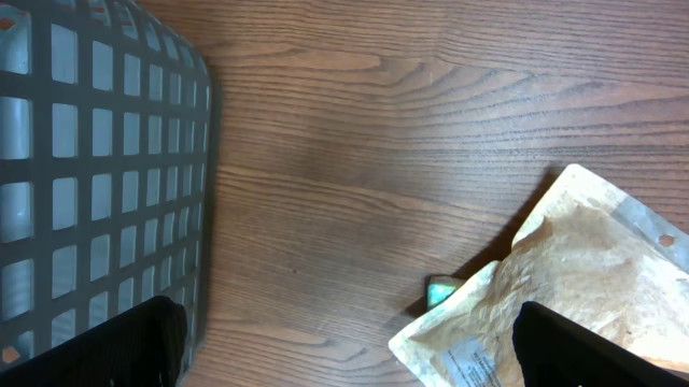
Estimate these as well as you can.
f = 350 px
| TCP lateral offset to the beige pouch at (x=594, y=263) | 17.0 centimeters to the right. |
| tool tip to the beige pouch at (x=594, y=263) along axis | 12.0 centimeters. |
